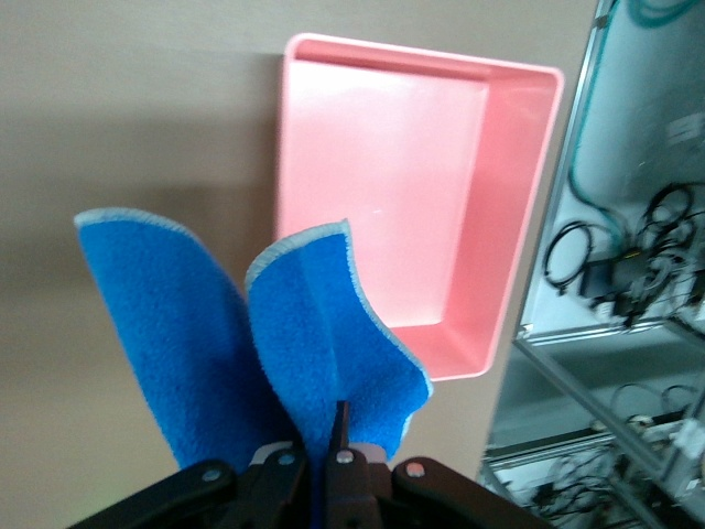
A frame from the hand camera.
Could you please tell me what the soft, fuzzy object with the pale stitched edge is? A cloth
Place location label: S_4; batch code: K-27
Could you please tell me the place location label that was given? S_4
Estimate depth: the pink bin at pixel column 441, row 187. [centimeters] around 49.0 centimetres
How far are the pink bin at pixel column 441, row 187 and the blue cloth at pixel column 277, row 343 from each other, in centimeters? around 38.9 centimetres
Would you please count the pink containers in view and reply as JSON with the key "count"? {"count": 1}
Depth estimate for the blue cloth at pixel column 277, row 343, please. [centimeters] around 13.9 centimetres
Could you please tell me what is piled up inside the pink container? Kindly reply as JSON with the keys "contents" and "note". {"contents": null, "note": "The pink container is empty; nothing is piled up inside it."}
Report the depth value at point column 231, row 195. [centimeters] around 42.3 centimetres
